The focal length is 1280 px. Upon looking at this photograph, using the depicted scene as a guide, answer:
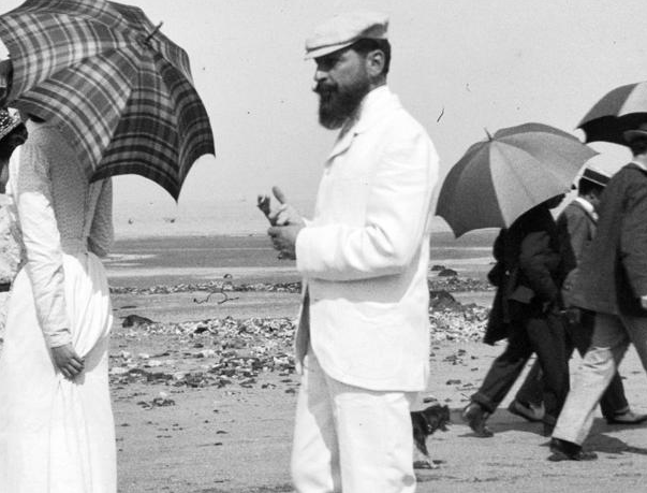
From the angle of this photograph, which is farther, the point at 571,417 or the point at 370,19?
the point at 571,417

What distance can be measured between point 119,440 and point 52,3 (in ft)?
13.4

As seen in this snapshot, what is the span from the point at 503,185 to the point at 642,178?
104 cm

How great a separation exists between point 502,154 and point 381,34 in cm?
468

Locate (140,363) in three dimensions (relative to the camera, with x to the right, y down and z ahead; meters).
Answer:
(-1.82, 1.16, 12.54)

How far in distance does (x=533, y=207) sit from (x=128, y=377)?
4.58 meters

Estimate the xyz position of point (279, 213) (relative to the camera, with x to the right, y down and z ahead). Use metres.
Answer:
(-0.14, -0.11, 4.15)

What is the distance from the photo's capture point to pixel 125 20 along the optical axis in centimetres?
507

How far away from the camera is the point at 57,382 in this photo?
4878 millimetres

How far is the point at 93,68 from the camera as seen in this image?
15.6 feet

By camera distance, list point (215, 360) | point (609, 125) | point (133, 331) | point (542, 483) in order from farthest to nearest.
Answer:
point (133, 331), point (215, 360), point (609, 125), point (542, 483)

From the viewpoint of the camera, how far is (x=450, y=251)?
4489cm

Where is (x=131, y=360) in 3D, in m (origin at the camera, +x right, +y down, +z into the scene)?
(-1.94, 1.15, 12.77)

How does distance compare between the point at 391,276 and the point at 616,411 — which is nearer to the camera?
the point at 391,276

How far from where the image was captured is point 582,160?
28.0 ft

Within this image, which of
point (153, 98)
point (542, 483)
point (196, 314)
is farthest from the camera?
point (196, 314)

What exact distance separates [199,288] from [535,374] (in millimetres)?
16091

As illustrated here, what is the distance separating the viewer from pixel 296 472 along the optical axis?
13.5ft

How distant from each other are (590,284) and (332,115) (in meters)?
4.15

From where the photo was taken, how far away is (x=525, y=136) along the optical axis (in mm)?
8750

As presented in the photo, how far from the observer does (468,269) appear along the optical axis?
108 feet

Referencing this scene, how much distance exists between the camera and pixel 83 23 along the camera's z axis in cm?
489

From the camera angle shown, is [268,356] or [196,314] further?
[196,314]
